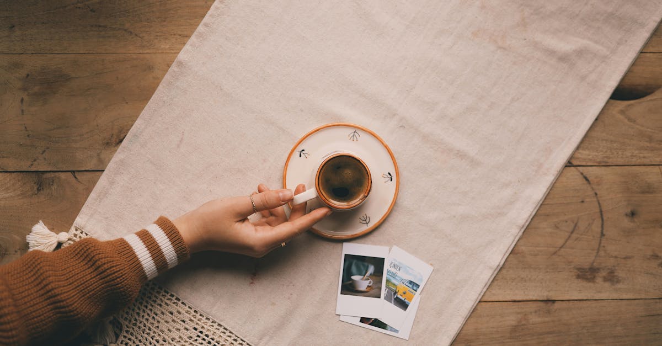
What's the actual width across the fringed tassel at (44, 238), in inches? 1.3
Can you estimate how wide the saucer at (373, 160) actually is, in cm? 13.1
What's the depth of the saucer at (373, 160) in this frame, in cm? 54.1
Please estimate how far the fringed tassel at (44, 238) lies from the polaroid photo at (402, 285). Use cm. 41.5
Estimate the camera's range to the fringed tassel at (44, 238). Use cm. 53.7
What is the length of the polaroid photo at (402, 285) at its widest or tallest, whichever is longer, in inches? 3.5
